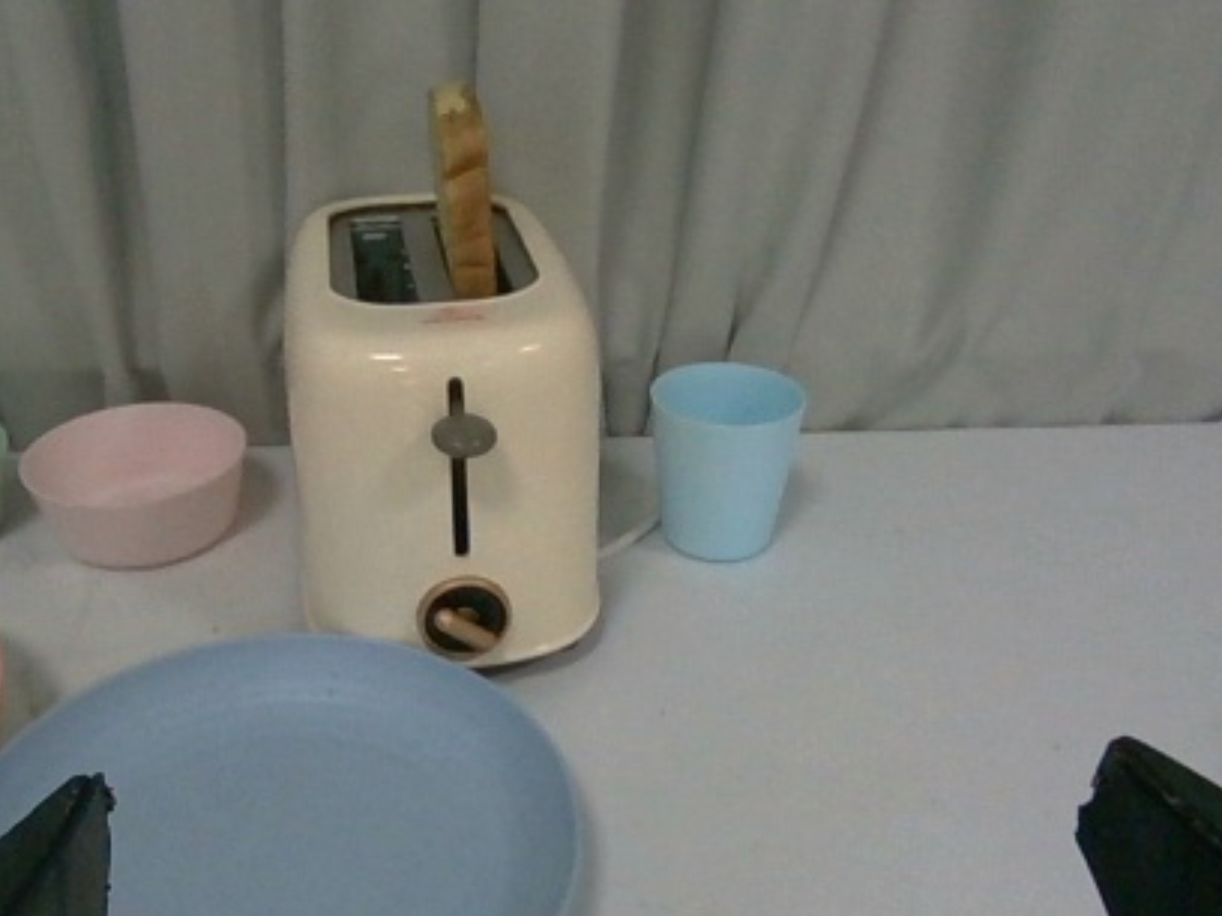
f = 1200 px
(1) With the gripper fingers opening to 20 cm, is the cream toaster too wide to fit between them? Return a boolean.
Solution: False
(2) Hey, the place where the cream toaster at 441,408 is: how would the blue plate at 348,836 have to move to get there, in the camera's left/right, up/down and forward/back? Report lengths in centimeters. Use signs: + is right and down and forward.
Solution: +3.5, -16.2, +1.3
